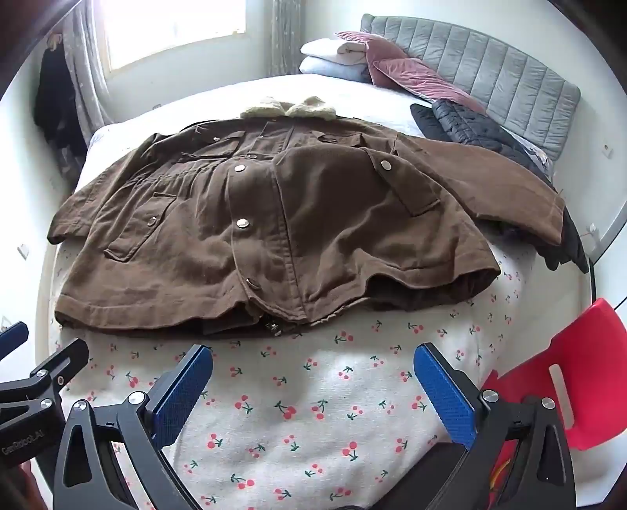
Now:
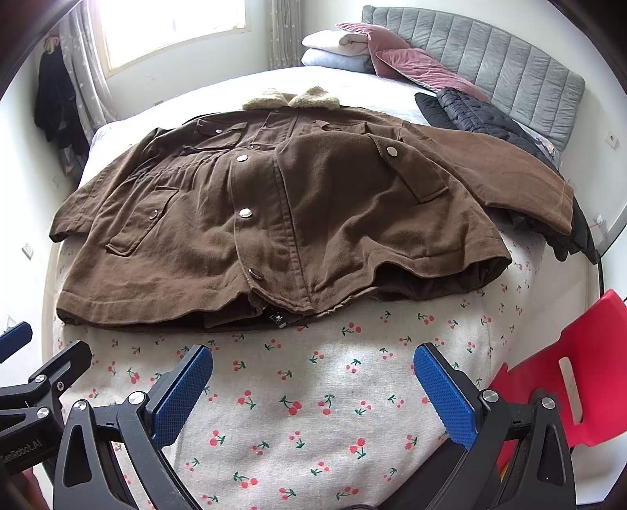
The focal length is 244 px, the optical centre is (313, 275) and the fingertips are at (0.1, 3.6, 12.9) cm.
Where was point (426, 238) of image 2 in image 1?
[417, 250]
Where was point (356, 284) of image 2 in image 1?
[349, 295]
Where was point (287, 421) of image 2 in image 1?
[282, 425]
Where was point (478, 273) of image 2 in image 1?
[468, 284]
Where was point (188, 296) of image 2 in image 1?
[187, 304]
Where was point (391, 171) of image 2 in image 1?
[384, 184]
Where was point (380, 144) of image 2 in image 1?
[374, 158]
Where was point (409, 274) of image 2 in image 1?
[400, 286]
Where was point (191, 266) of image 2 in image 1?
[190, 274]
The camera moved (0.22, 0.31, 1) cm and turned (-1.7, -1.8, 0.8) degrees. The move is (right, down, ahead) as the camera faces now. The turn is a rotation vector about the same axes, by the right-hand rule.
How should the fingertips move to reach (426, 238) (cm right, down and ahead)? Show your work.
Match in image 1: (417, 250)
Lens distortion: small
Corrected for the turn = (417, 250) rotated by (1.7, 1.8, -0.8) degrees = (426, 241)
Disparity in y = 241 - 238 = 3 px, too small to triangulate
Estimated depth ≈ 23.9 cm
Right of the camera ≈ 12.1 cm
Down from the camera ≈ -3.9 cm
Offset = (right, down, depth) - fingertips = (12.1, -3.9, 23.9) - (0.1, 3.6, 12.9) = (12.0, -7.5, 11.0) cm
Is that point where the fingertips would close? no
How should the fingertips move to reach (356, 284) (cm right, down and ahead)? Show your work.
Match in image 1: (349, 295)
Lens distortion: small
Corrected for the turn = (349, 295) rotated by (1.7, 1.8, -0.8) degrees = (357, 287)
Disparity in y = 287 - 284 = 3 px, too small to triangulate
Estimated depth ≈ 22.1 cm
Right of the camera = (x - centre x) · depth / focal length = (356 - 313) · 22.1 / 244 = 3.9 cm
Down from the camera = (y - centre y) · depth / focal length = (284 - 275) · 22.1 / 244 = 0.8 cm
Offset = (right, down, depth) - fingertips = (3.9, 0.8, 22.1) - (0.1, 3.6, 12.9) = (3.8, -2.8, 9.2) cm
Is that point where the fingertips would close? no
